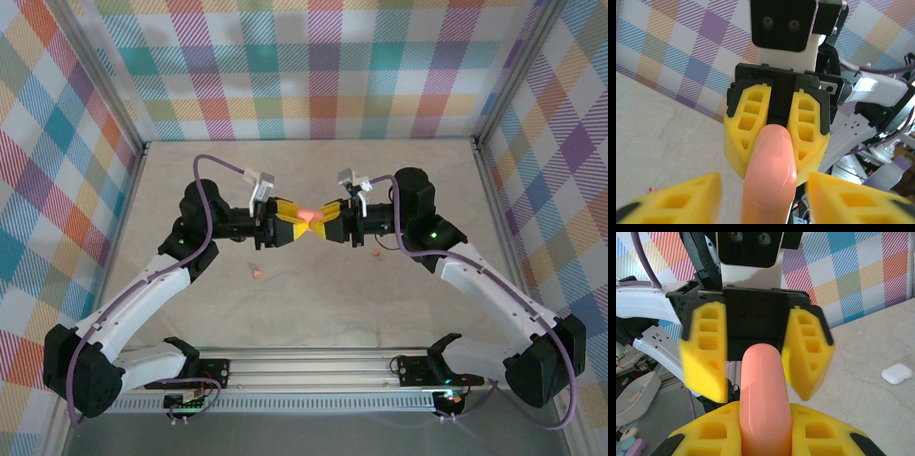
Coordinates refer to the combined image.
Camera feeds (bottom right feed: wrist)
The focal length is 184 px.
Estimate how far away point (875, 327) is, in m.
0.620
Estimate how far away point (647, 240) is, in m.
0.567
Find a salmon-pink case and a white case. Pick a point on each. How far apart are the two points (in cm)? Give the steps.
Salmon-pink case: at (761, 381), depth: about 7.5 cm
White case: at (896, 373), depth: about 43.4 cm
Gap across the image: about 32.5 cm
Depth gap = 43.4 - 7.5 = 35.9 cm
Total distance = sqrt(gap across the image^2 + depth gap^2) = sqrt(32.5^2 + 35.9^2) = 48.4 cm
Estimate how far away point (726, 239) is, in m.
0.117
